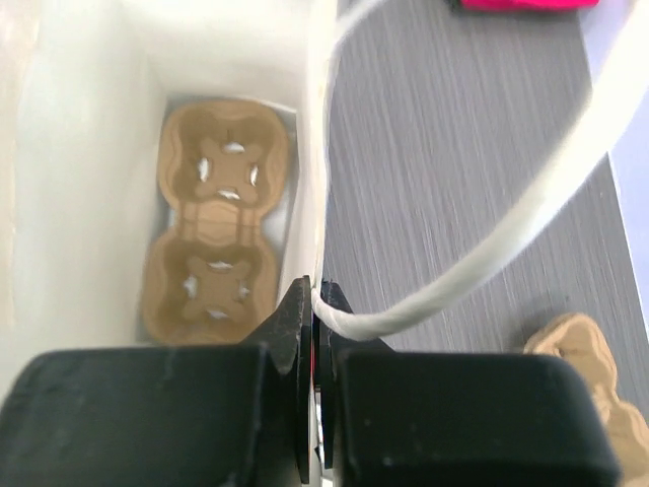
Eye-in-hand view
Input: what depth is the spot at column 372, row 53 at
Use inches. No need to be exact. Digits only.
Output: 18
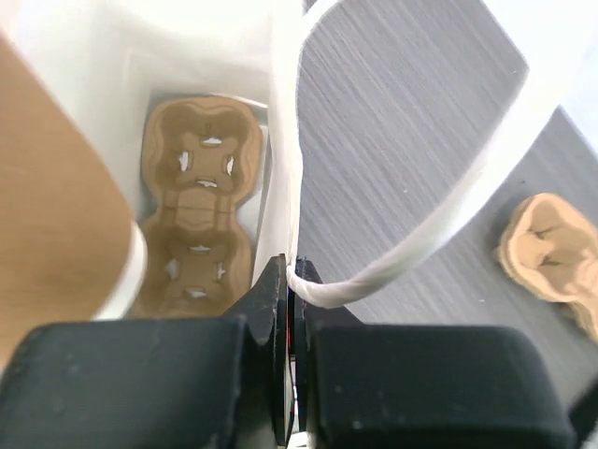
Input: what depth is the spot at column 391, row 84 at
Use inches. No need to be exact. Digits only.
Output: 18
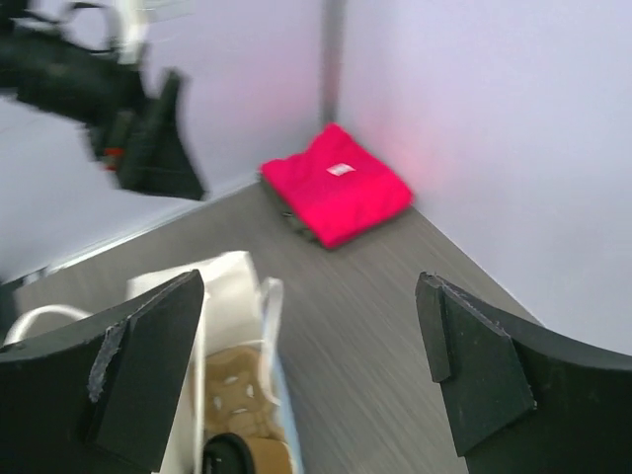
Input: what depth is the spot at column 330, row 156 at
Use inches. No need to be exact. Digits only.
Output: 32
